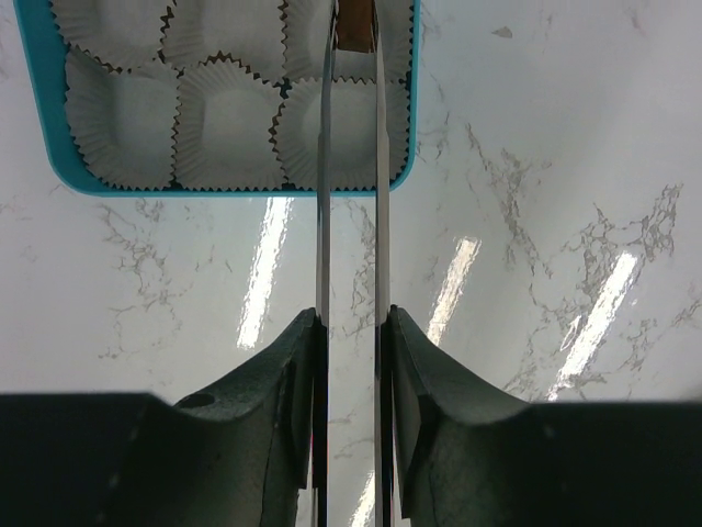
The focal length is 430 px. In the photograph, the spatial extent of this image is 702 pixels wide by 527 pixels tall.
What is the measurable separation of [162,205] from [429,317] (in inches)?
7.64

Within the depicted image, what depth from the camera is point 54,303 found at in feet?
0.982

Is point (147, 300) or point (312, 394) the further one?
point (147, 300)

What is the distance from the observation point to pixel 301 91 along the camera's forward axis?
0.228 metres

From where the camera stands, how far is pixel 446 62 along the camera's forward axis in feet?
0.828

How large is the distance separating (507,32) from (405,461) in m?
0.246

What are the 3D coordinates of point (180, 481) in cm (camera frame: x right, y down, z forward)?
(-1.8, 2.1, 4.2)

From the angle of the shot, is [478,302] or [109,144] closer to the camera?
[109,144]

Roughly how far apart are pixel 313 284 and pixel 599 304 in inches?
7.93

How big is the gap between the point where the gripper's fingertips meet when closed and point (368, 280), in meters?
0.146

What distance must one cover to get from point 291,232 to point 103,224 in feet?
0.407

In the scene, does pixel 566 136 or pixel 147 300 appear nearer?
pixel 566 136

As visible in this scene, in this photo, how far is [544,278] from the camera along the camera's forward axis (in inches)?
11.59

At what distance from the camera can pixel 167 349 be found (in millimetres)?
310

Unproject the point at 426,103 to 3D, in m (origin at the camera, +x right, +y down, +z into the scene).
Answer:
(0.042, -0.098, 0.260)

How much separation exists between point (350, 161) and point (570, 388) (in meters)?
0.235

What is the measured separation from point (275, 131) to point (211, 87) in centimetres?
4.2

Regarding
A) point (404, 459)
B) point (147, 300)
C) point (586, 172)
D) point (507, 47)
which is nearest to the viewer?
point (404, 459)

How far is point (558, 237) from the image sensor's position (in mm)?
285

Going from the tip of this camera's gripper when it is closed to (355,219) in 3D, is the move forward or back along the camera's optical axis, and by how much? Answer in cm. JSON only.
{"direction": "forward", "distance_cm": 13.2}

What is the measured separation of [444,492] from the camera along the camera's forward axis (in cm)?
6.2

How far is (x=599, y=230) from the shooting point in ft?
0.932

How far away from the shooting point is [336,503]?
14.01 inches

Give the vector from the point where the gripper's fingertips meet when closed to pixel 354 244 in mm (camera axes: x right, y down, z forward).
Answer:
(0, -32, 137)

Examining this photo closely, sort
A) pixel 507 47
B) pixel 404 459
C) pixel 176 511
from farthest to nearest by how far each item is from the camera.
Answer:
pixel 507 47 > pixel 404 459 > pixel 176 511

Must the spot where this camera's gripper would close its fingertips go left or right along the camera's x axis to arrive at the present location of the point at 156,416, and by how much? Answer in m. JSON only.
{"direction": "left", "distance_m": 0.016}

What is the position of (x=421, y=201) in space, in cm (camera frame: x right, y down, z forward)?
(4.2, -4.1, 27.8)
